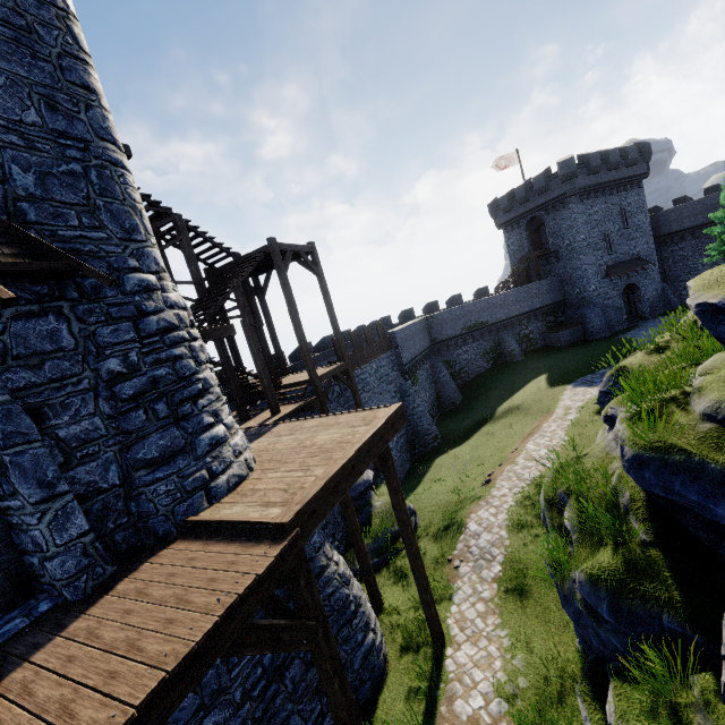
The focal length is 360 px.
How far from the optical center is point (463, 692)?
306 inches

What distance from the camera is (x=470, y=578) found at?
437 inches

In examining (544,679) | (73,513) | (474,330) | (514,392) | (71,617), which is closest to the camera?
(71,617)

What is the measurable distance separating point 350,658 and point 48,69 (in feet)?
42.4

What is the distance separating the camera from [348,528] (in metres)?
10.4

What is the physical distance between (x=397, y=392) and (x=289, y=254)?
524 inches

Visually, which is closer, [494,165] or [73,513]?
[73,513]

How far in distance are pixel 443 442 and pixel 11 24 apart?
2596 cm

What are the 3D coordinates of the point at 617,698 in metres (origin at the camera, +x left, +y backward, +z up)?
(-3.45, -4.89, -4.53)

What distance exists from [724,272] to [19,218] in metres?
11.1

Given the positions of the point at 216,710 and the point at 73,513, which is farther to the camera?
the point at 216,710

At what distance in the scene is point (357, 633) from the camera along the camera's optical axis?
830 cm

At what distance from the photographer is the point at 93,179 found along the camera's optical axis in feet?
21.7

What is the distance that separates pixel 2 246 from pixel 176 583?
5.13 meters

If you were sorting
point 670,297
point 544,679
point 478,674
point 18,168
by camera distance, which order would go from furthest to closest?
point 670,297
point 478,674
point 544,679
point 18,168

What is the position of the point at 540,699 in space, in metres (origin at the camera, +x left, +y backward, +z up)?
(-3.51, -7.14, -6.64)

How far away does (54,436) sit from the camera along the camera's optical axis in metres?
5.38

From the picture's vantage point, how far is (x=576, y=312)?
122 feet

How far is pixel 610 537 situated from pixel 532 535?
5.70 meters

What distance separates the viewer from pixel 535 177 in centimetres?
3619

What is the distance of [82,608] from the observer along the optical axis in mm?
4848

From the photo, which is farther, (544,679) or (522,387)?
(522,387)

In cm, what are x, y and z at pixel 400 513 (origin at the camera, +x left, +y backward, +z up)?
(-90, -861, -359)
